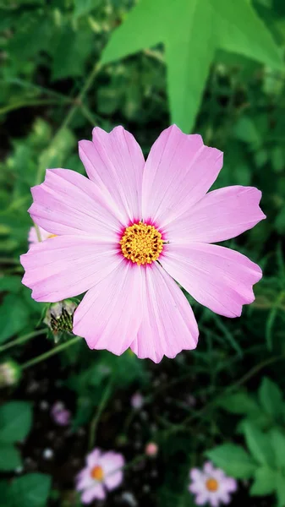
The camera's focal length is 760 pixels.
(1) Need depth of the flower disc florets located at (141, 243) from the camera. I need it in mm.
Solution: 239 millimeters.
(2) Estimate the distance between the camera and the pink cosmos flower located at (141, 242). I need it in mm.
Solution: 239 millimeters.
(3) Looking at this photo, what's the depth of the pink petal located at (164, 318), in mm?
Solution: 235 millimeters.
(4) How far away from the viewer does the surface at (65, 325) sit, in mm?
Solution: 229 millimeters.
